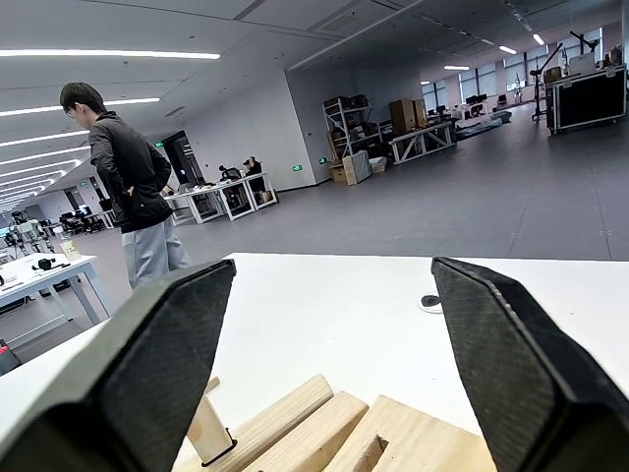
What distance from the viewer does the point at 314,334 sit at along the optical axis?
1.365 feet

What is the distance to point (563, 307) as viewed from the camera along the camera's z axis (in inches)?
12.86

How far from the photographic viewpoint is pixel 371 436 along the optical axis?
229mm

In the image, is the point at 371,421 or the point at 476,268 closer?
the point at 476,268

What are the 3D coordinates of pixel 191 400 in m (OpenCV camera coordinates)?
(-0.033, 0.036, 0.073)

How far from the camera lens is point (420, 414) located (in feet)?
0.765

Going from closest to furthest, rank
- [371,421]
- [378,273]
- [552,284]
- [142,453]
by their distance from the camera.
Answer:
[142,453]
[371,421]
[552,284]
[378,273]

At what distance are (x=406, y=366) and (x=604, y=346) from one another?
6.99 inches

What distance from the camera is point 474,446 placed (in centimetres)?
20.0

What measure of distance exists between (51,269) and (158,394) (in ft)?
6.089

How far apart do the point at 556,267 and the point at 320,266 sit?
391mm

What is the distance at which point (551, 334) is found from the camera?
0.188 ft

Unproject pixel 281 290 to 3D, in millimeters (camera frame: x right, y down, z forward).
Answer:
(-85, 77, 576)

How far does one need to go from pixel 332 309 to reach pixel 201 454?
0.253 metres

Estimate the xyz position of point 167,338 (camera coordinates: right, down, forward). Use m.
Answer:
(-0.034, 0.019, 0.065)

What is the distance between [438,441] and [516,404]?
0.186 m

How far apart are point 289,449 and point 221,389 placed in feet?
0.523

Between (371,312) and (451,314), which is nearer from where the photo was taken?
(451,314)

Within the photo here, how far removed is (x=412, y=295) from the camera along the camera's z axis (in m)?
0.433

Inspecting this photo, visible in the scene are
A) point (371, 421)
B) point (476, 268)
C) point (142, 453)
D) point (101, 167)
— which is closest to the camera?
point (142, 453)

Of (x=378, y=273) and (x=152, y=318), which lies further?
(x=378, y=273)

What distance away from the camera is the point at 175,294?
0.227 feet

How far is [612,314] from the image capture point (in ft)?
0.974
